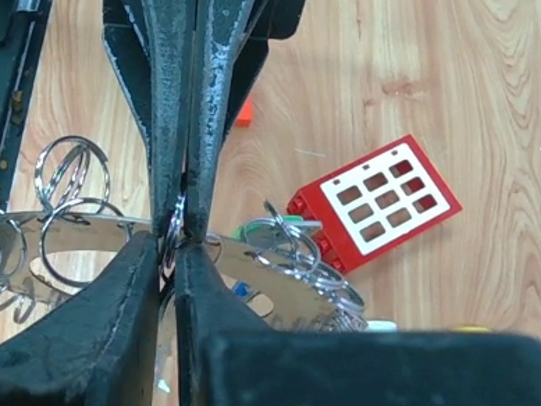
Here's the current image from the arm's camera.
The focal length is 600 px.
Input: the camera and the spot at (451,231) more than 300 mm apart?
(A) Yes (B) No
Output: (A) Yes
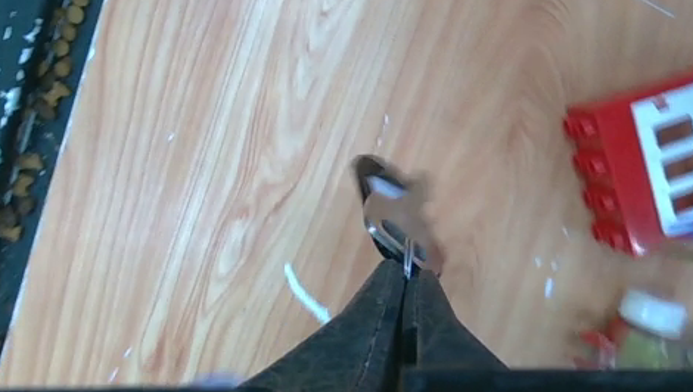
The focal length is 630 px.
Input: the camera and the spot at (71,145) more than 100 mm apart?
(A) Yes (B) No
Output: (A) Yes
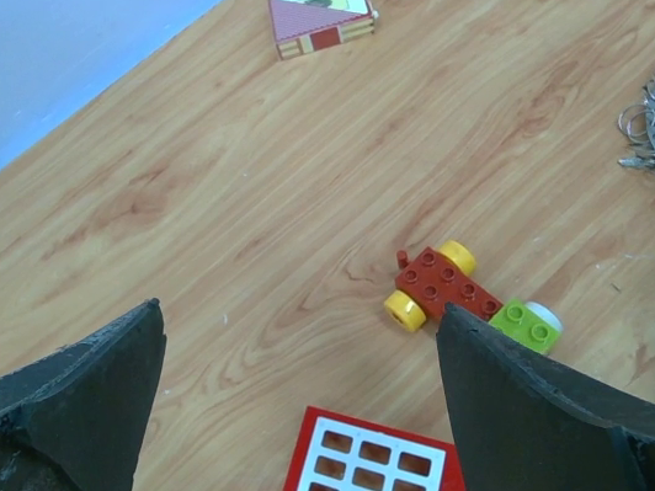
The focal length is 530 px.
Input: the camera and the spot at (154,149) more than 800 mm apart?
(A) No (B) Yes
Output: (A) No
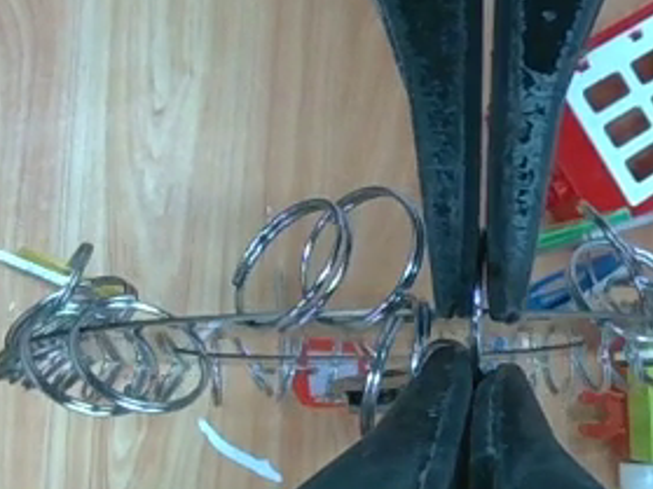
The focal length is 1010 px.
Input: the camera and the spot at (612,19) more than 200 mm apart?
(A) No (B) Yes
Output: (B) Yes
